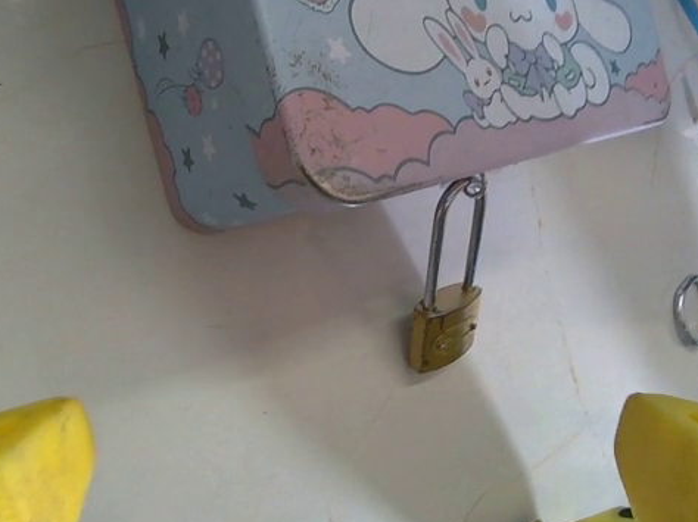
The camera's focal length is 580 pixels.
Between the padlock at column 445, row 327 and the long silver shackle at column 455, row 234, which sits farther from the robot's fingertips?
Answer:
long silver shackle
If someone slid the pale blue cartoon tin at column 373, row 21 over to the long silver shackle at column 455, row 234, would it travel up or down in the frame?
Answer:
down
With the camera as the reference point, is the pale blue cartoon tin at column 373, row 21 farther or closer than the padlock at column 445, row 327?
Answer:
closer
